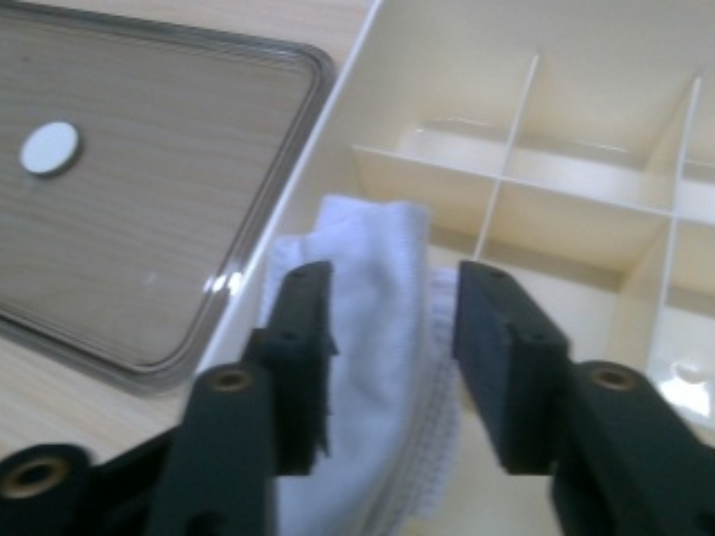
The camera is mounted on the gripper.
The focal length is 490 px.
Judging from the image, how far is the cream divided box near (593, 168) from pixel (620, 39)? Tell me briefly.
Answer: It comes to 6.1 centimetres.
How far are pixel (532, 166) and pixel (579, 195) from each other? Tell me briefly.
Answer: Straight line: 6.7 centimetres.
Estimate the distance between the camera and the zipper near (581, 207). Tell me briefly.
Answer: I can't find the zipper in this picture.
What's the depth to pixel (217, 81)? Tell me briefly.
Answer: I'd estimate 28.4 centimetres.
